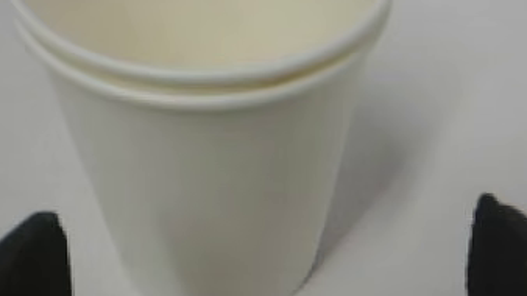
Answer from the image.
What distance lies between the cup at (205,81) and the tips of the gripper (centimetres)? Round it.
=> roughly 3 cm
